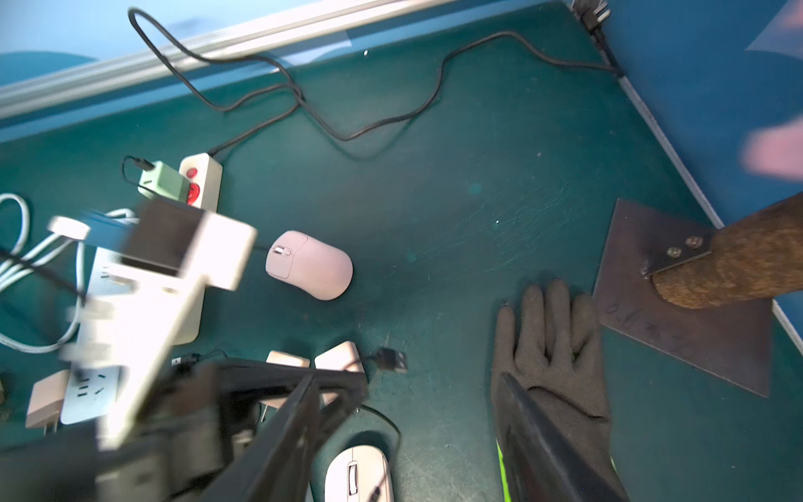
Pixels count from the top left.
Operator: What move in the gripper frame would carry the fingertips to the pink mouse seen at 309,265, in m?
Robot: left by 0.115m / down by 0.087m / forward by 0.218m
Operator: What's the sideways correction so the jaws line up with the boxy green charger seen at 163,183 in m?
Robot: left by 0.314m
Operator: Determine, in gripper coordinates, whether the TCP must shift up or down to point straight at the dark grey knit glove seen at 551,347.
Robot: down
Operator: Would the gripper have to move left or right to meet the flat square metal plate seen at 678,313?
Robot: right
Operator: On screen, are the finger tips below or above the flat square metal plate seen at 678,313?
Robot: below
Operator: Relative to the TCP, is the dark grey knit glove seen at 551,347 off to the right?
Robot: yep
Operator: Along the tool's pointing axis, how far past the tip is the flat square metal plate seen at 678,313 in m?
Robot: approximately 0.160m
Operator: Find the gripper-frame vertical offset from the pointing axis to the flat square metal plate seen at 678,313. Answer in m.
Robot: down by 0.103m
